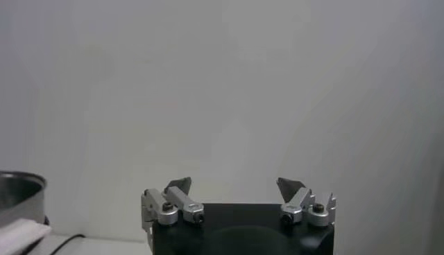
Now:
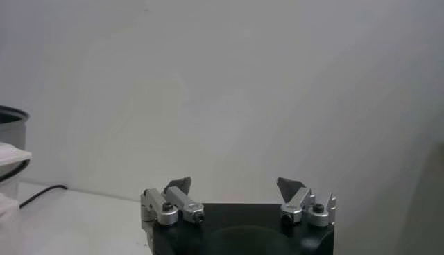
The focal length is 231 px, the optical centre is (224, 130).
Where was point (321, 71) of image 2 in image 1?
[320, 99]
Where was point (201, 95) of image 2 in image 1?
[205, 134]
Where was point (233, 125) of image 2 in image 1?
[239, 159]
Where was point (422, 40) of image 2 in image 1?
[416, 59]
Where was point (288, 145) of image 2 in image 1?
[296, 174]
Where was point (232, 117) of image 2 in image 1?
[237, 152]
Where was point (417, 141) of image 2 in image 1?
[427, 158]
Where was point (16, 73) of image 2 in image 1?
[32, 131]
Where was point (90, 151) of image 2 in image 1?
[105, 197]
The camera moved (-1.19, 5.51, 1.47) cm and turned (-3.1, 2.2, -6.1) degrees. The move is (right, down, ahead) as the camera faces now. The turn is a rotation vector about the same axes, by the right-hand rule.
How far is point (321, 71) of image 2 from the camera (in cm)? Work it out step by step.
In image 1: (320, 99)
Lens distortion: small
Without the rotation = (320, 99) rotated by (3.1, -2.2, 6.1) degrees = (314, 97)
Shift in y = 97 - 71 = 26 px
Pixels from centre = 97 - 130 = -33 px
Depth = (focal length · move down - pixels from centre · move ahead) / shift = (231 · 5.51 - (-33) · 1.47) / 26 = (1272.81 - (-48.51)) / 26 = 1321.32 / 26 = 50.8 cm
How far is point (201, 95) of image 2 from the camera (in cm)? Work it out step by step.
In image 1: (205, 134)
Lens distortion: small
Without the rotation = (205, 134) rotated by (3.1, -2.2, 6.1) degrees = (196, 119)
Shift in y = 119 - 95 = 24 px
Pixels from centre = 119 - 130 = -11 px
Depth = (focal length · move down - pixels from centre · move ahead) / shift = (231 · 5.51 - (-11) · 1.47) / 24 = (1272.81 - (-16.17)) / 24 = 1288.98 / 24 = 53.7 cm
